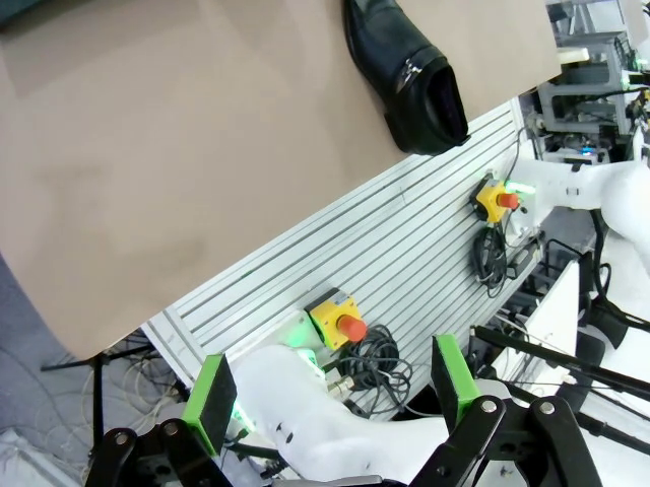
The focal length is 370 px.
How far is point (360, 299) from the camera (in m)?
0.721
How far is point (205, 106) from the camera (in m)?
0.359
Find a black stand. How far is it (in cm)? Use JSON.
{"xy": [98, 411], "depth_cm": 57.3}
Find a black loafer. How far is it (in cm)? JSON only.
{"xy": [407, 70], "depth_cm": 40.9}
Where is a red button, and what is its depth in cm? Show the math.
Location: (352, 327)
Edge pixels: (337, 321), (364, 334)
Apparent span = √((364 - 337)² + (334 - 321)²) = 30 px
True span ≈ 5.1 cm
Distance = focal length · true span / apparent span = 370 · 5.1 / 30 = 62.9 cm
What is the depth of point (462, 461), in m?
0.077
